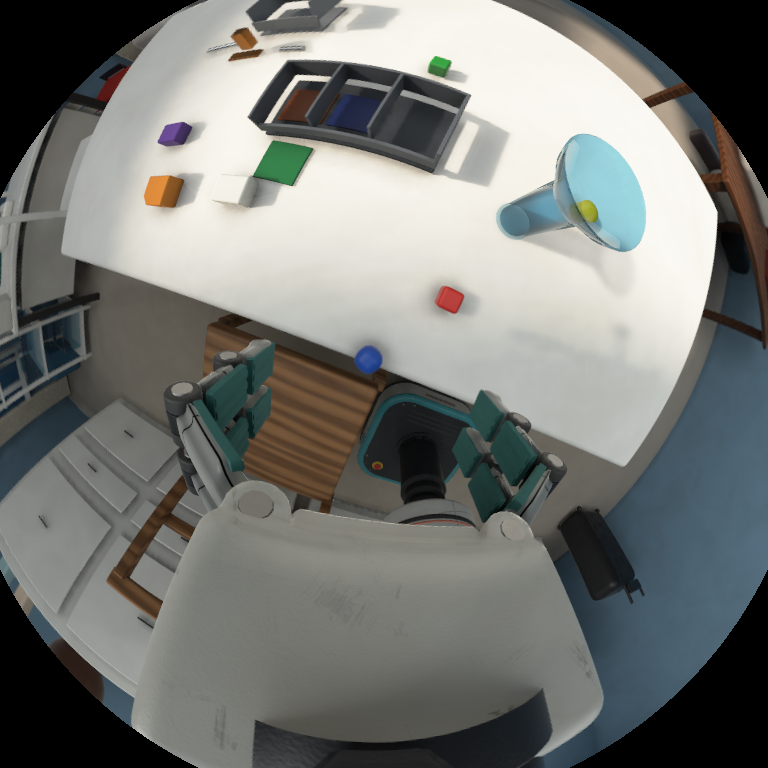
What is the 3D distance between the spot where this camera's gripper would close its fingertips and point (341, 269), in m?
0.218

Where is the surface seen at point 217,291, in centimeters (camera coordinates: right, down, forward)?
(-24.3, -13.5, 30.4)

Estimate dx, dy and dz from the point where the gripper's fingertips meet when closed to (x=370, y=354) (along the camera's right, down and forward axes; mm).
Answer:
(-10, -46, 159)

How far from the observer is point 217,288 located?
0.993 feet

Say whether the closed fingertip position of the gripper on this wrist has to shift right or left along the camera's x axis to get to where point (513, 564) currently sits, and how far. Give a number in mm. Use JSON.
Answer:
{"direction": "right", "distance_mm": 35}

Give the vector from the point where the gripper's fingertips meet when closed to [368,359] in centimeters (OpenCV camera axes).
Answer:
(-1.2, -4.0, 15.9)

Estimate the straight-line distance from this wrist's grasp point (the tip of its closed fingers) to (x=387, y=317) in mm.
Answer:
196

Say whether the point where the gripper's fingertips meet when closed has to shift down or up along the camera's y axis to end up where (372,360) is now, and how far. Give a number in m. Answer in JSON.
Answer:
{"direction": "up", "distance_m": 0.039}

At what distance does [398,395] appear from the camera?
0.979 m

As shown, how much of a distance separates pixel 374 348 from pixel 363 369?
2.9 centimetres

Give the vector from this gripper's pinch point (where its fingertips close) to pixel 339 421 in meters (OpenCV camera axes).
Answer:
(-0.111, 0.088, 0.518)

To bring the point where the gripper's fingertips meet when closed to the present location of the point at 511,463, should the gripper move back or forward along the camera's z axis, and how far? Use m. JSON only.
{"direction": "back", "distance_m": 0.045}

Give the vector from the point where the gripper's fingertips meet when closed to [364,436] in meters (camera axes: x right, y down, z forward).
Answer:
(-0.078, 0.216, 0.945)

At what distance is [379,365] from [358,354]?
2.9cm

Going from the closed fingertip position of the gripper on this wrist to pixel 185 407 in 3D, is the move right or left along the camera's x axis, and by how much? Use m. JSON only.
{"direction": "left", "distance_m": 0.058}

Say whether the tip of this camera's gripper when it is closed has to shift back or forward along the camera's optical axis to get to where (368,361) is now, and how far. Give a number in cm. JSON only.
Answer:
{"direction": "forward", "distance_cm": 16.0}

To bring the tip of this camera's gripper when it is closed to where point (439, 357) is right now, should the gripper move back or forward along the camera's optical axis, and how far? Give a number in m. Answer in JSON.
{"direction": "forward", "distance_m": 0.191}

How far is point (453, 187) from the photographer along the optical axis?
24.7 centimetres

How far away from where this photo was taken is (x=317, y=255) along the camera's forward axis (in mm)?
288

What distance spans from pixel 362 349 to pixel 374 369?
0.029 meters
